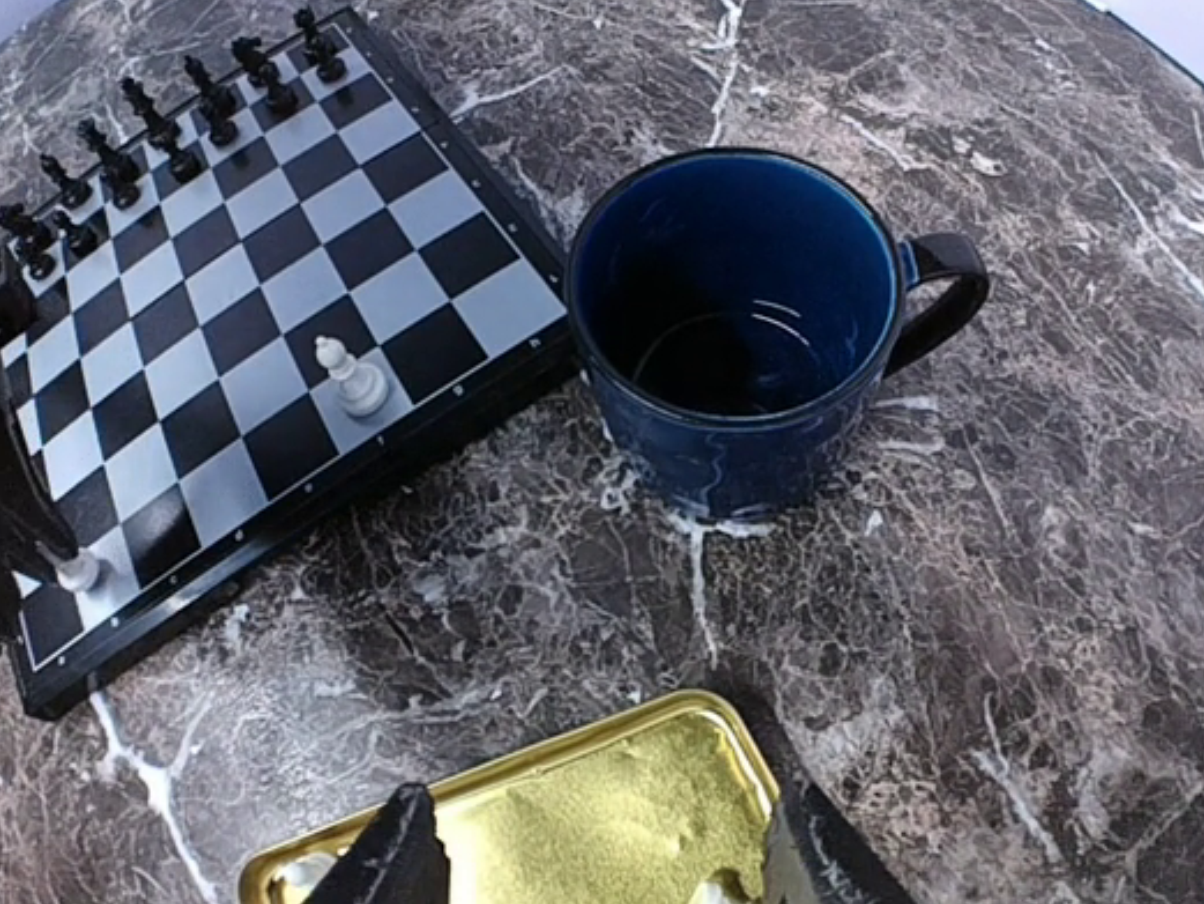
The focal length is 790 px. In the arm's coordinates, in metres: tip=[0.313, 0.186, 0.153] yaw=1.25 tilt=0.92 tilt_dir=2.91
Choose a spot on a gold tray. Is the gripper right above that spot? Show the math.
Gold tray: at (581, 840)
Spot straight below the gripper: (657, 803)
Offset right in the image: about -0.022 m
Offset up in the image: about -0.012 m
Image right, in the arm's axes = (cos(yaw), sin(yaw)) = (cos(1.25), sin(1.25)) = (0.315, 0.949)
Image up, in the arm's axes = (-sin(yaw), cos(yaw)) = (-0.949, 0.315)
Move = offset right * image right + offset up * image up = -0.022 * (0.315, 0.949) + (-0.012) * (-0.949, 0.315) = (0.004, -0.025) m
Goal = tip + move = (0.313, 0.186) + (0.004, -0.025) = (0.317, 0.161) m
Distance to move = sqrt(0.004^2 + (-0.025)^2) = 0.025 m
Lined up (within 0.02 m)? 0.025 >= 0.02, so no
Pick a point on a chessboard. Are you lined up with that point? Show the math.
Chessboard: at (190, 435)
Spot straight below the gripper: (657, 803)
Offset right in the image: about -0.176 m
Offset up in the image: about 0.125 m
Image right, in the arm's axes = (cos(yaw), sin(yaw)) = (cos(1.25), sin(1.25)) = (0.315, 0.949)
Image up, in the arm's axes = (-sin(yaw), cos(yaw)) = (-0.949, 0.315)
Move = offset right * image right + offset up * image up = -0.176 * (0.315, 0.949) + 0.125 * (-0.949, 0.315) = (-0.174, -0.128) m
Goal = tip + move = (0.313, 0.186) + (-0.174, -0.128) = (0.139, 0.058) m
Distance to move = sqrt((-0.174)^2 + (-0.128)^2) = 0.216 m
Lined up (within 0.02 m)? 0.216 >= 0.02, so no
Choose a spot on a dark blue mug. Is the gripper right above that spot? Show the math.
Dark blue mug: at (740, 285)
Spot straight below the gripper: (657, 803)
Offset right in the image: about 0.033 m
Offset up in the image: about 0.163 m
Image right, in the arm's axes = (cos(yaw), sin(yaw)) = (cos(1.25), sin(1.25)) = (0.315, 0.949)
Image up, in the arm's axes = (-sin(yaw), cos(yaw)) = (-0.949, 0.315)
Move = offset right * image right + offset up * image up = 0.033 * (0.315, 0.949) + 0.163 * (-0.949, 0.315) = (-0.144, 0.083) m
Goal = tip + move = (0.313, 0.186) + (-0.144, 0.083) = (0.169, 0.269) m
Distance to move = sqrt((-0.144)^2 + 0.083^2) = 0.166 m
Lined up (within 0.02 m)? 0.166 >= 0.02, so no
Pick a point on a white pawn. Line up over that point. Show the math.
White pawn: at (359, 382)
Spot straight below the gripper: (657, 803)
Offset right in the image: about -0.099 m
Offset up in the image: about 0.138 m
Image right, in the arm's axes = (cos(yaw), sin(yaw)) = (cos(1.25), sin(1.25)) = (0.315, 0.949)
Image up, in the arm's axes = (-sin(yaw), cos(yaw)) = (-0.949, 0.315)
Move = offset right * image right + offset up * image up = -0.099 * (0.315, 0.949) + 0.138 * (-0.949, 0.315) = (-0.162, -0.050) m
Goal = tip + move = (0.313, 0.186) + (-0.162, -0.050) = (0.151, 0.136) m
Distance to move = sqrt((-0.162)^2 + (-0.050)^2) = 0.170 m
Already lined up (within 0.02 m)? 0.170 >= 0.02, so no
